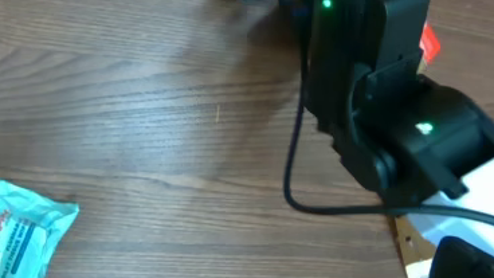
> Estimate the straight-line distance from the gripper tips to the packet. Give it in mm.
355
